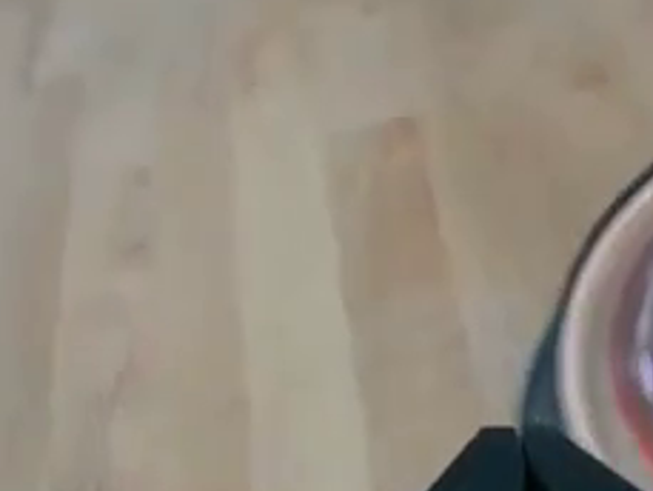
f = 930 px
The spot at (489, 1) has a depth from the camera of 49.1 cm.
From where the picture was taken, the spot at (47, 144) is about 54.7 cm away.
The camera is separated from the spot at (61, 306) by 46.1 cm.
